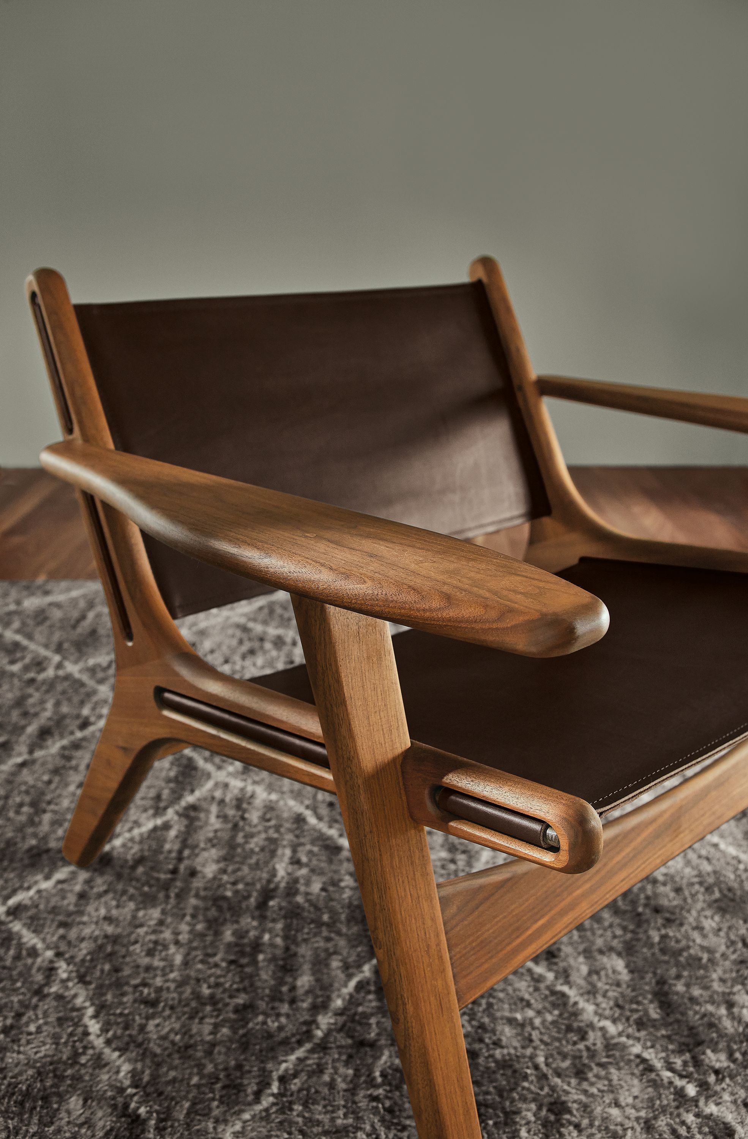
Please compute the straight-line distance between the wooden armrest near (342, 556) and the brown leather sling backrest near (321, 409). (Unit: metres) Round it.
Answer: 0.61 metres or so.
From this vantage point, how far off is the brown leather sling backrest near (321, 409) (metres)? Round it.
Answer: The brown leather sling backrest near (321, 409) sits about 1.47 metres away.
